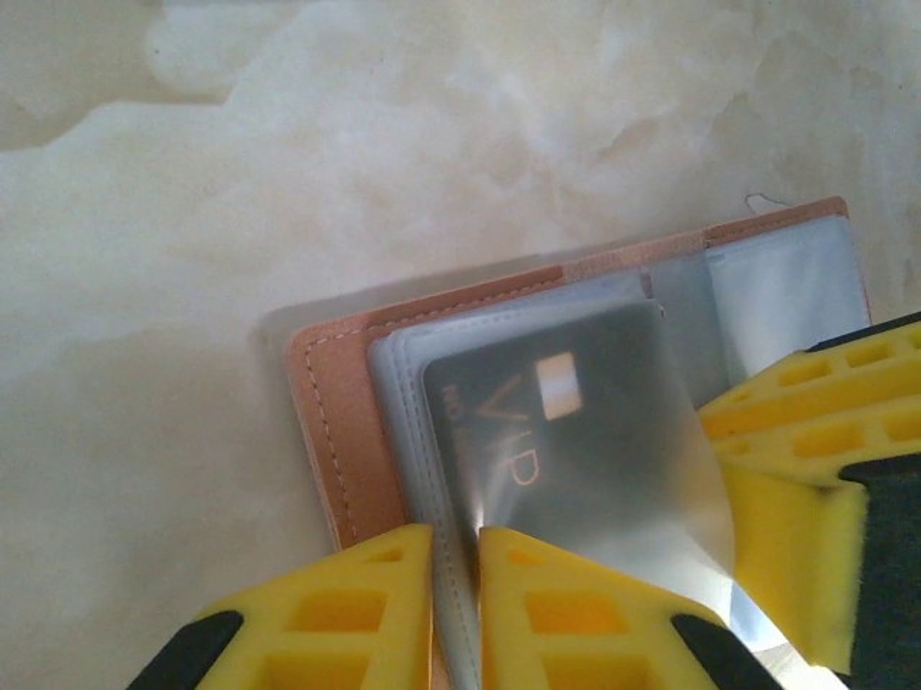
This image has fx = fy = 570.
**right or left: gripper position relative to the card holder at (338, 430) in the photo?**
right

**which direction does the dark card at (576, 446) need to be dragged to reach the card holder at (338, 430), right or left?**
left

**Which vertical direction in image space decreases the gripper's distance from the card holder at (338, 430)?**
up

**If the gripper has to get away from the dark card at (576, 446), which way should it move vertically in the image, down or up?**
down

